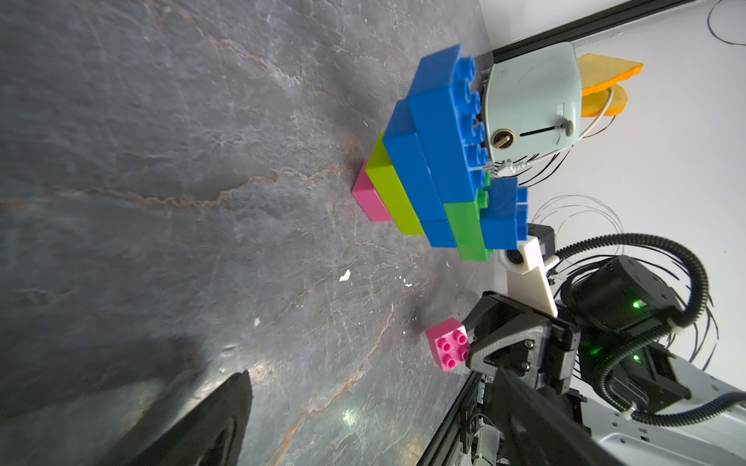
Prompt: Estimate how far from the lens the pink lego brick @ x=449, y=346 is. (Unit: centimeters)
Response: Maybe 23.5 cm.

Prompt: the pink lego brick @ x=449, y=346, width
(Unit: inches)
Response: Something like 1.4 in.

